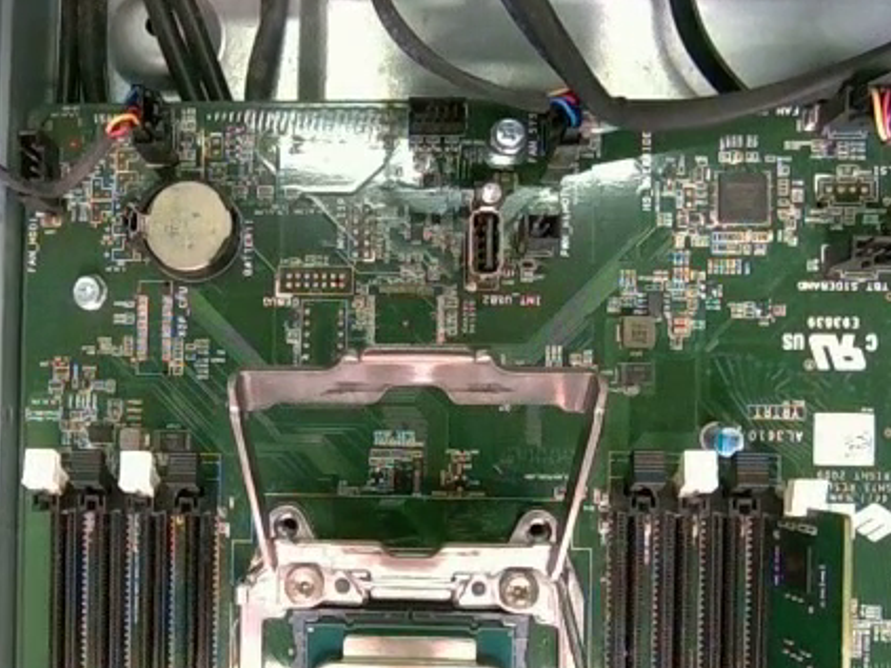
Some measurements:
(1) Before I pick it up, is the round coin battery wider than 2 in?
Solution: No
